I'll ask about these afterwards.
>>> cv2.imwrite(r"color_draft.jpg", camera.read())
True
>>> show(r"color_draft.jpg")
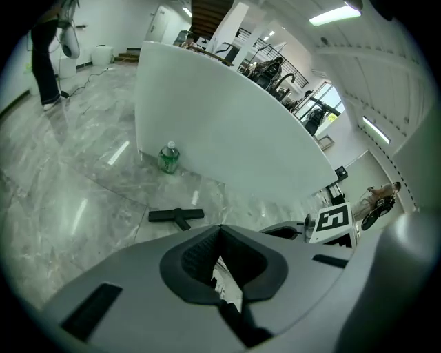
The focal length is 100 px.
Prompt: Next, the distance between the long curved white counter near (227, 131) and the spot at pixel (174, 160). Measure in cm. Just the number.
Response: 29.2

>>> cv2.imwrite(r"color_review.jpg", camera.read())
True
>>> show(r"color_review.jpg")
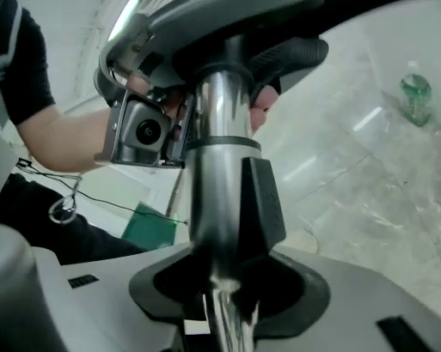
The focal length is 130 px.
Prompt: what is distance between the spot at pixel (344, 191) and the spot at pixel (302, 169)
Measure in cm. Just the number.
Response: 20.8

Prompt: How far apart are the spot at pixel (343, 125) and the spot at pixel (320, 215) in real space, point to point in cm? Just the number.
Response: 39.5

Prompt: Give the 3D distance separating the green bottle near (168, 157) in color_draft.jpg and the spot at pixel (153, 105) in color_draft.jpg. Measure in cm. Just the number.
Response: 24.7

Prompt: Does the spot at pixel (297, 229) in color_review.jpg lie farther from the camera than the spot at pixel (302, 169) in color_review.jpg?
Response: nope

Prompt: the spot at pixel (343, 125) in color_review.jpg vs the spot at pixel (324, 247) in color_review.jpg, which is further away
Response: spot at pixel (343, 125) in color_review.jpg

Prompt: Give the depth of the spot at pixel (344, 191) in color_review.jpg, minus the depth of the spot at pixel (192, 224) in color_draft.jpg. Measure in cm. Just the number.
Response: -17.7

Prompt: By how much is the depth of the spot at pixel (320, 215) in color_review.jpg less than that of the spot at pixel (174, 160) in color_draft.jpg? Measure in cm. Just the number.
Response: 13.8

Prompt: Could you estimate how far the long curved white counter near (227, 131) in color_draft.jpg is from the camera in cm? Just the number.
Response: 43.0

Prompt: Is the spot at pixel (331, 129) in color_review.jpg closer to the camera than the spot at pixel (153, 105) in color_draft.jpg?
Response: nope

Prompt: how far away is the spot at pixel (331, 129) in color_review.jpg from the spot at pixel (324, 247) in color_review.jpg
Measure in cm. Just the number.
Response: 48.9

